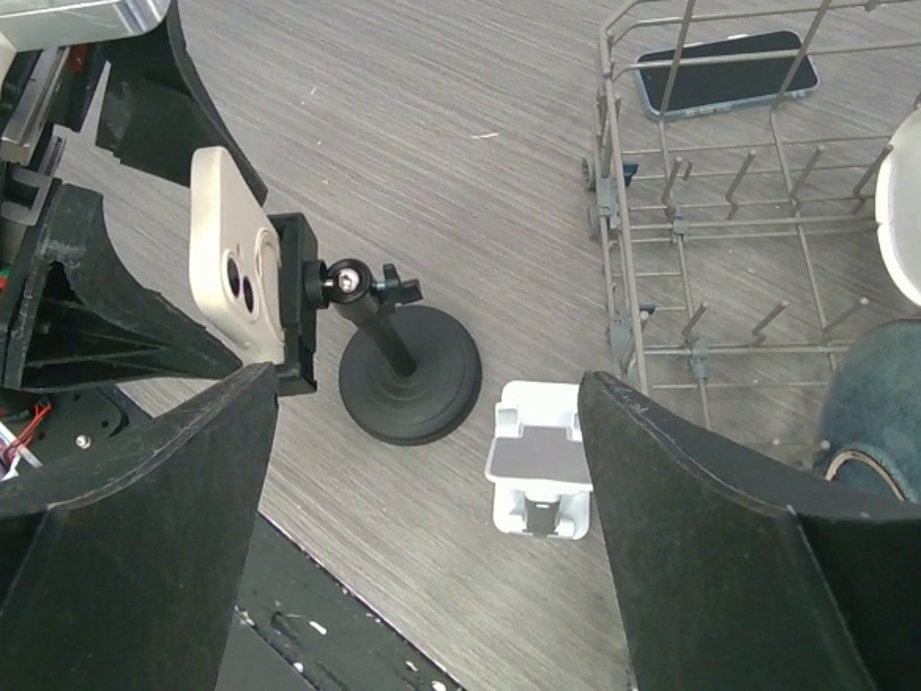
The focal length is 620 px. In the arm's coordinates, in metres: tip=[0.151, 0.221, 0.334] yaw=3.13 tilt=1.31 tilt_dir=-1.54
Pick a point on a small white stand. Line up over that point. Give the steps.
Small white stand: at (540, 475)
Spot straight below the gripper: (504, 524)
Error right in the image ≈ 0.027 m
Error up in the image ≈ 0.013 m
Image right, in the arm's axes = (cos(yaw), sin(yaw)) = (cos(3.13), sin(3.13)) = (-1.000, 0.012)
Image up, in the arm's axes = (-sin(yaw), cos(yaw)) = (-0.012, -1.000)
Move = error right × image right + error up × image up = 0.027 × (-1.000, 0.012) + 0.013 × (-0.012, -1.000) = (-0.027, -0.013) m
Goal = tip + move = (0.151, 0.221) + (-0.027, -0.013) = (0.124, 0.208) m
Distance to move = √((-0.027)² + (-0.013)²) = 0.030 m
Lined up before the move (within 0.02 m)? 0.030 ≥ 0.02, so no
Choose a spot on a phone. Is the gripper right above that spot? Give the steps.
Phone: at (232, 259)
Spot straight below the gripper: (504, 524)
Error right in the image ≈ -0.089 m
Error up in the image ≈ 0.075 m
Image right, in the arm's axes = (cos(yaw), sin(yaw)) = (cos(3.13), sin(3.13)) = (-1.000, 0.012)
Image up, in the arm's axes = (-sin(yaw), cos(yaw)) = (-0.012, -1.000)
Move = error right × image right + error up × image up = -0.089 × (-1.000, 0.012) + 0.075 × (-0.012, -1.000) = (0.088, -0.076) m
Goal = tip + move = (0.151, 0.221) + (0.088, -0.076) = (0.239, 0.145) m
Distance to move = √(0.088² + (-0.076)²) = 0.116 m
Lined up (within 0.02 m)? 0.116 ≥ 0.02, so no
